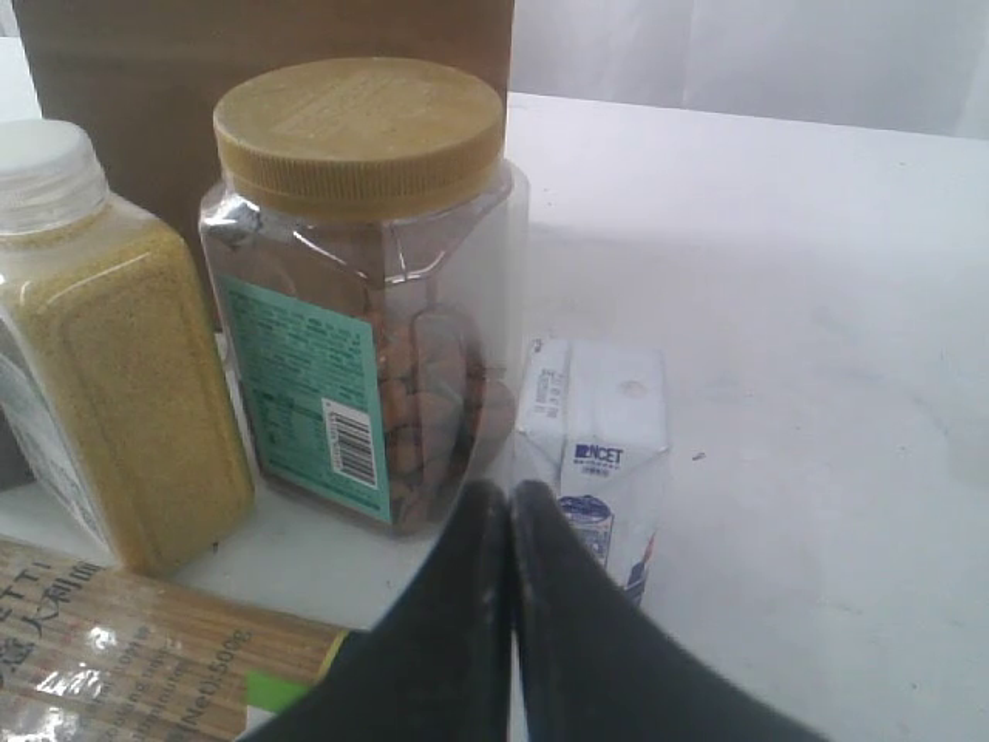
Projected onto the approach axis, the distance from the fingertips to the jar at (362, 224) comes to fourteen centimetres.
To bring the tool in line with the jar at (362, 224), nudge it left.
